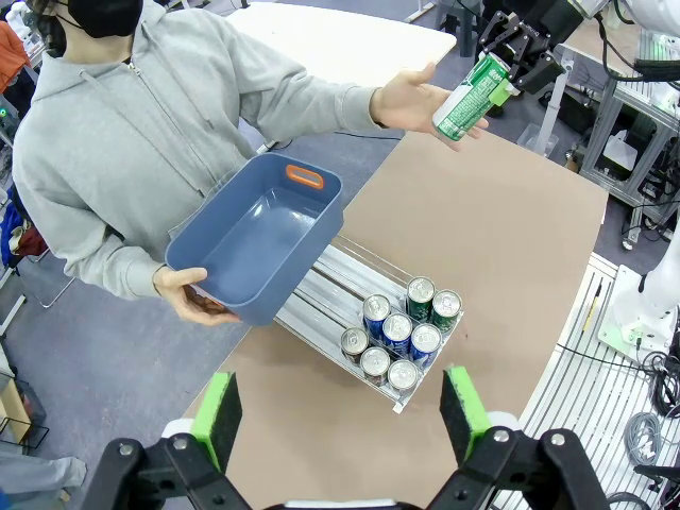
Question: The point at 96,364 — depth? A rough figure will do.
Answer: about 1.8 m

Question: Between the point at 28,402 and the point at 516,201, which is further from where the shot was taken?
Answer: the point at 28,402

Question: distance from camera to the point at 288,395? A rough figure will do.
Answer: about 0.8 m

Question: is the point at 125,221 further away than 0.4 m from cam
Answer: yes

